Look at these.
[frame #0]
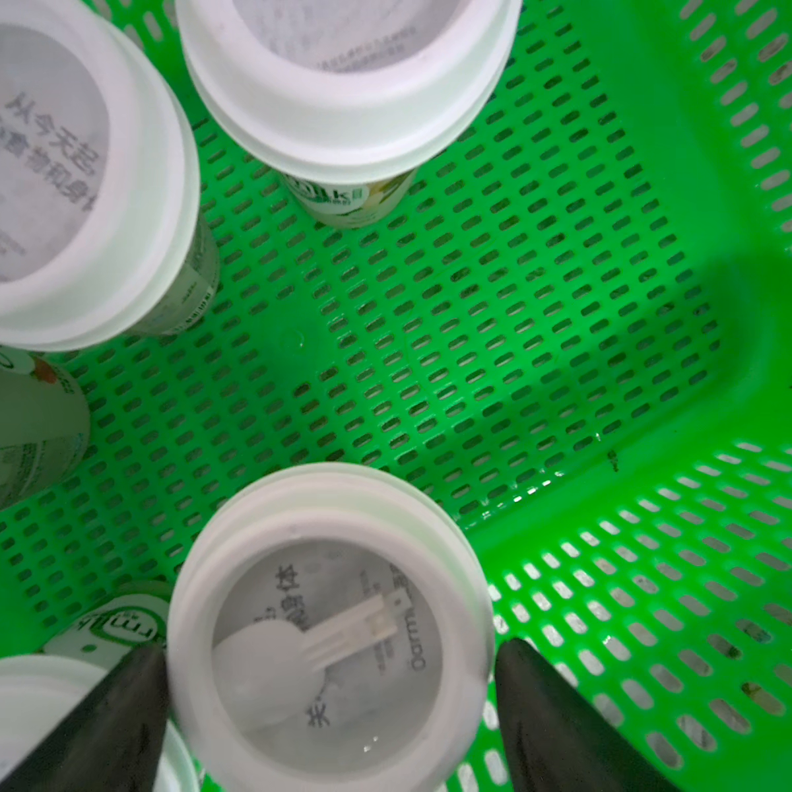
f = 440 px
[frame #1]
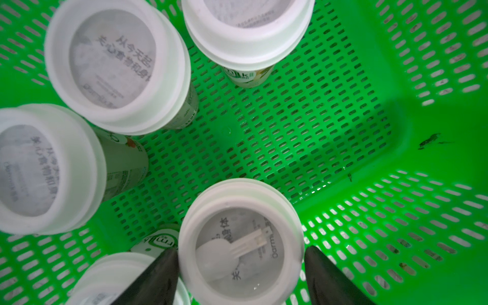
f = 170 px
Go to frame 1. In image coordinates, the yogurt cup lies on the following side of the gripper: left.
